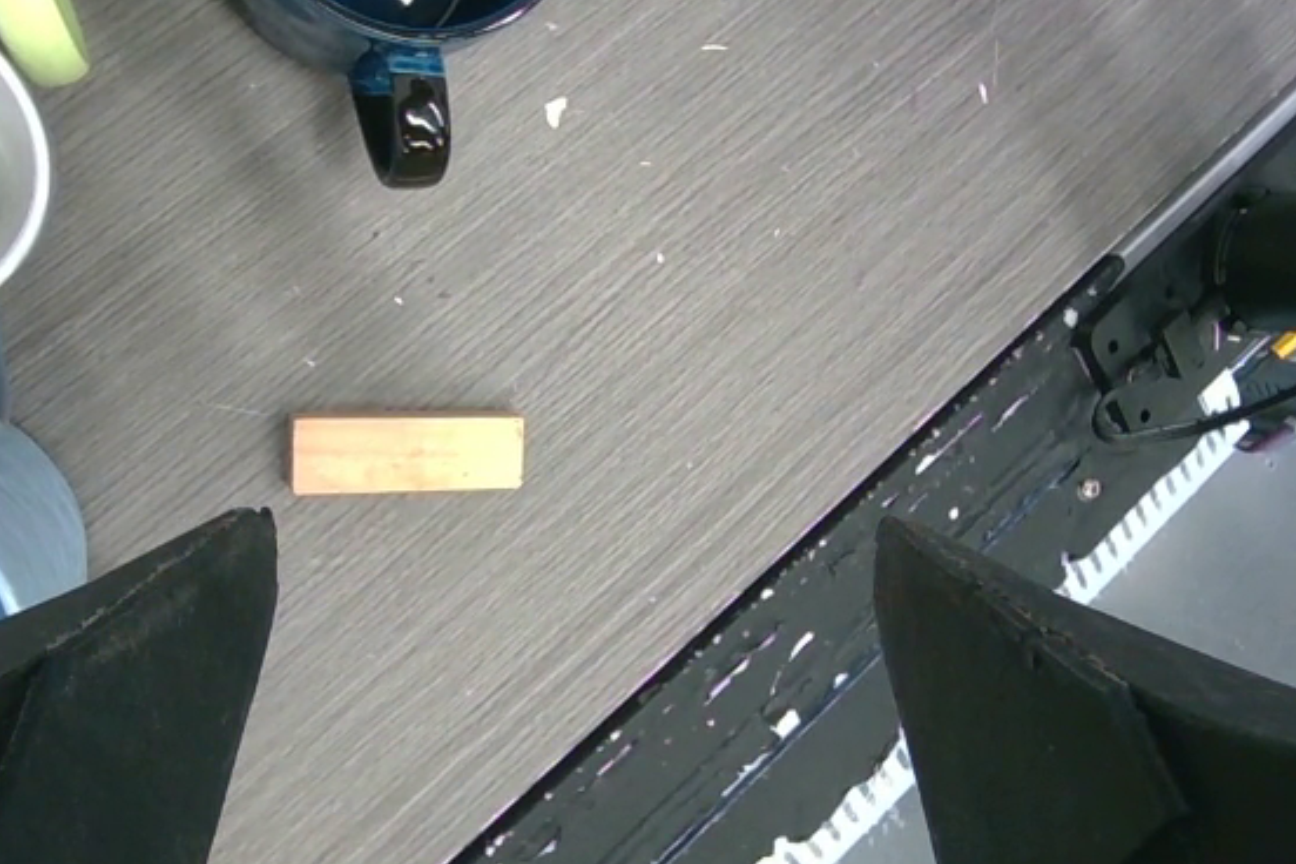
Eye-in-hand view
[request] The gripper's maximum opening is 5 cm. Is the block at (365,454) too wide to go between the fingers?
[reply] no
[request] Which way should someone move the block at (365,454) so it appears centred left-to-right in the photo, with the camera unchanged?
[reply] right
